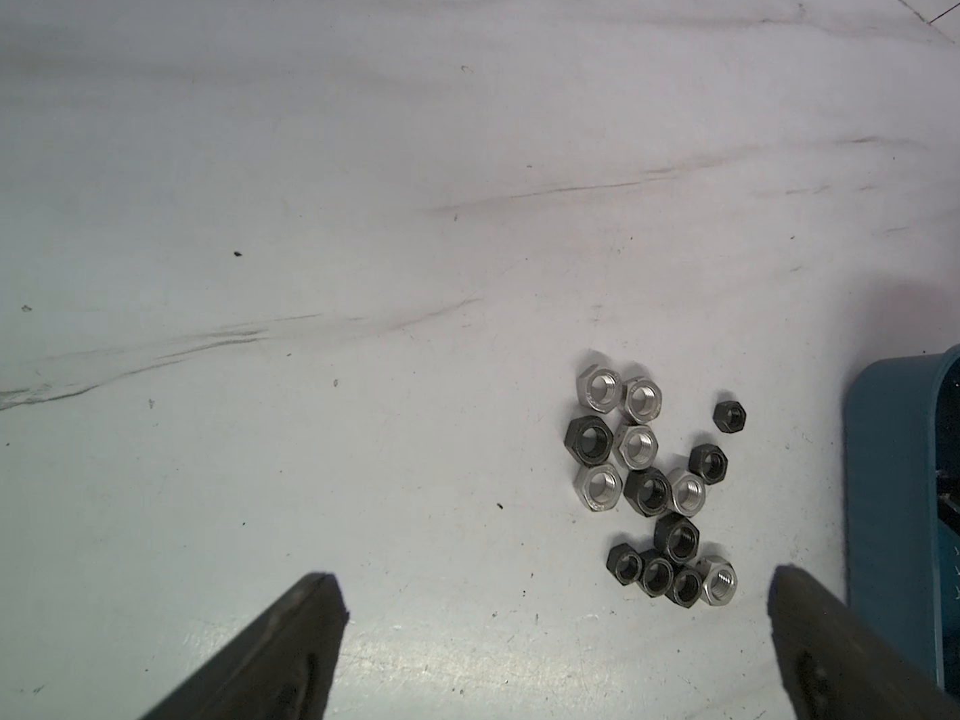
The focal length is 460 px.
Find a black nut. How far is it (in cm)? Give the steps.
Location: (589, 439)
Edge pixels: (572, 419), (606, 459)
Apparent size = sqrt((606 - 572)**2 + (459 - 419)**2) = 52 px
True size ~ 2.9 cm
Depth = focal length * true size / apparent size = 460 * 2.9 / 52 = 25.7 cm
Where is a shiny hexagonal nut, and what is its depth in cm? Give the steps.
Location: (715, 569)
Edge pixels: (712, 556), (722, 605)
Apparent size = sqrt((722 - 712)**2 + (605 - 556)**2) = 50 px
True size ~ 3.2 cm
Depth = focal length * true size / apparent size = 460 * 3.2 / 50 = 29.4 cm
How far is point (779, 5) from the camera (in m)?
0.336
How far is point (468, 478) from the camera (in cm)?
23.7
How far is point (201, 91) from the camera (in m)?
0.205
